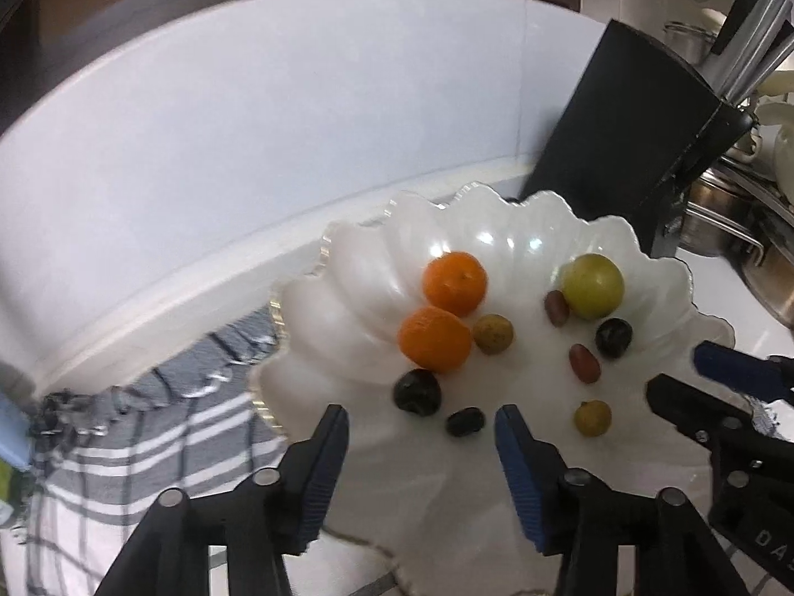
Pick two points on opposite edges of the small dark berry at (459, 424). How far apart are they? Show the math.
Actual size ≈ 2.3 cm
Edge pixels: (445, 429), (484, 416)
Size in pixels = √((484 − 445)² + (429 − 416)²) = 41 px
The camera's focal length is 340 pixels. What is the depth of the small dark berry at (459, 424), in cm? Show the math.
Depth = focal length × actual size / size in pixels = 340 × 2.3 / 41 = 19.1 cm
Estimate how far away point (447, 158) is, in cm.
30.2
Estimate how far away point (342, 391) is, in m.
0.19
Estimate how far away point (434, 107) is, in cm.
25.7
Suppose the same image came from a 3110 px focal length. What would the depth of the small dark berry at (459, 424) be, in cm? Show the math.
Depth = focal length × actual size / size in pixels = 3110 × 2.3 / 41 = 174.5 cm
